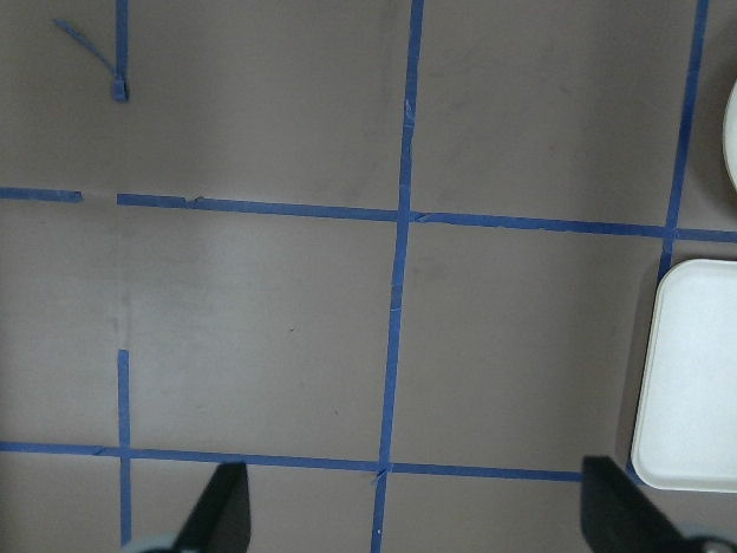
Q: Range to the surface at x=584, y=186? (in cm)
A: 48.1 centimetres
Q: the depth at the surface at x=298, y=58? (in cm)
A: 46.1 centimetres
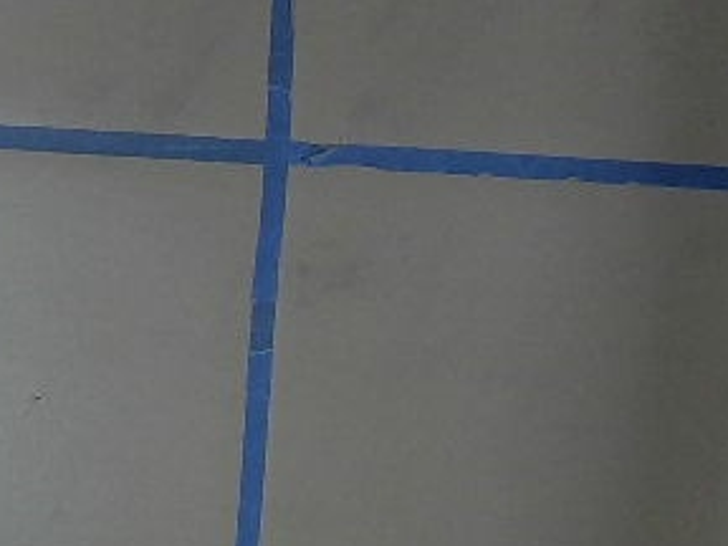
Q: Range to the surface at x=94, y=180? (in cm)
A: 47.5 centimetres
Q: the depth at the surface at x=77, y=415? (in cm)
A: 49.1 centimetres
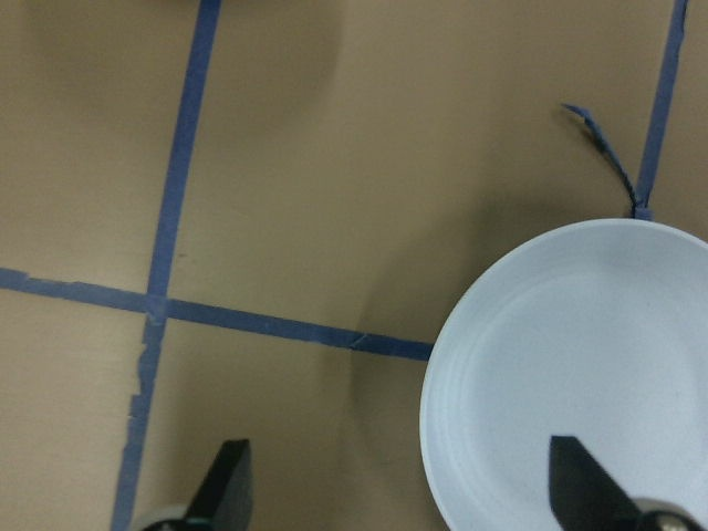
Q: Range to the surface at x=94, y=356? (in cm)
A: 25.2 centimetres
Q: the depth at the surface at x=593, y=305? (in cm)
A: 27.6 centimetres
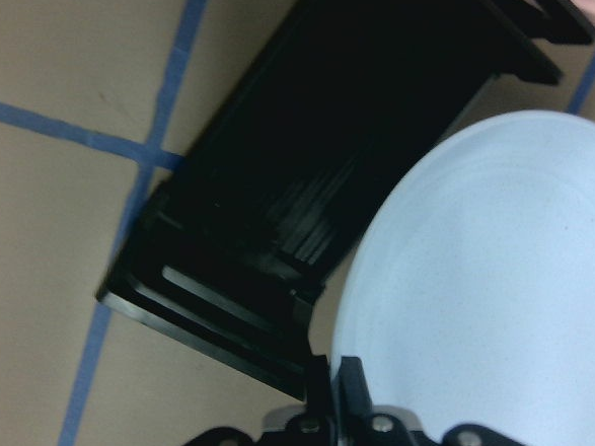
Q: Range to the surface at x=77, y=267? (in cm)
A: 26.7 centimetres
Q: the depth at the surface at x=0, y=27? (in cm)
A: 22.1 centimetres
